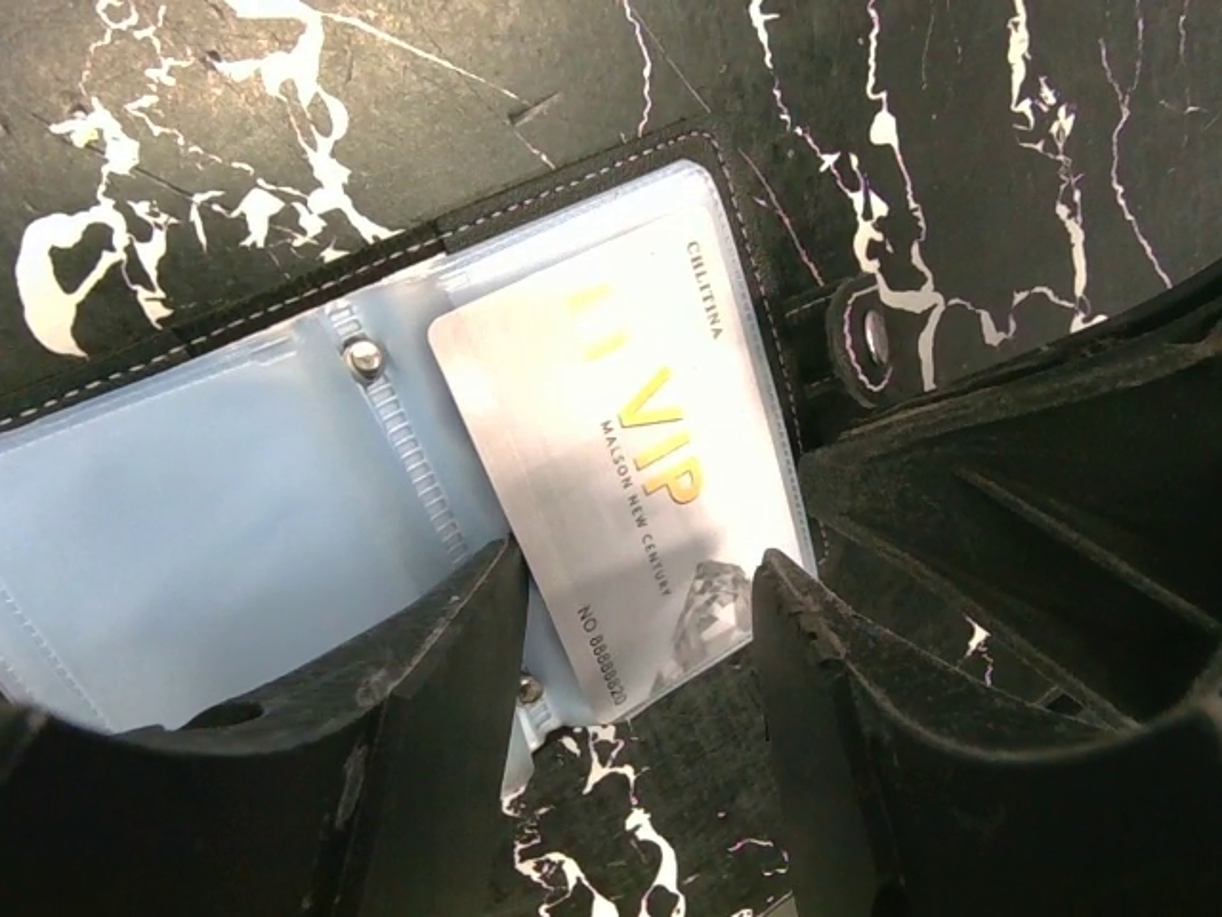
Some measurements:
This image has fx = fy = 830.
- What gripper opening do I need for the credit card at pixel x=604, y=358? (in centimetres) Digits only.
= 5.6
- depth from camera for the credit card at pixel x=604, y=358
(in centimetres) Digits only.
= 14.3
